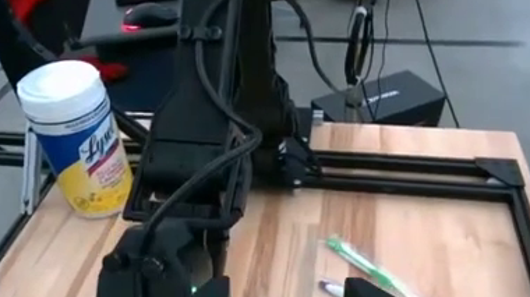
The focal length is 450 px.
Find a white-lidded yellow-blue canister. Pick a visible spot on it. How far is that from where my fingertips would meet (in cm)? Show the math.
Where the fingertips would meet: pixel (288, 294), depth ~ 10.9 cm
White-lidded yellow-blue canister: pixel (63, 95), depth ~ 56.7 cm
Forward = object depth - fingertip depth = 56.7 - 10.9 = 45.8 cm
Right of the fingertips ~ -23.8 cm
Down from the fingertips ~ -17.2 cm
Distance = sqrt(forward**2 + right**2 + down**2) = sqrt(45.8**2 + (-23.8)**2 + (-17.2)**2) = 54.4 cm
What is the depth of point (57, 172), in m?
0.641
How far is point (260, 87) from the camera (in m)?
0.583
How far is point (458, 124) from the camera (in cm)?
219.3
